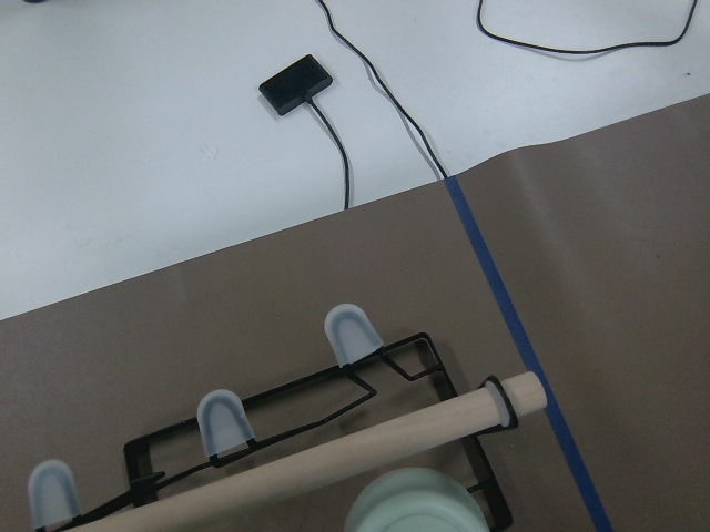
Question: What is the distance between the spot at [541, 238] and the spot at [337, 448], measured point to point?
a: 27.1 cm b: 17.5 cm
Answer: a

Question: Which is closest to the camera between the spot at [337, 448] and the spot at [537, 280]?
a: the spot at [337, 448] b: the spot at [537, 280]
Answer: a

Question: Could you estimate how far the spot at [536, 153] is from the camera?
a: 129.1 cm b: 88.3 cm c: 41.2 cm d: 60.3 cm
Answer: c

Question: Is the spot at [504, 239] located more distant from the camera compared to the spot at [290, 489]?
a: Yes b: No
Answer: a

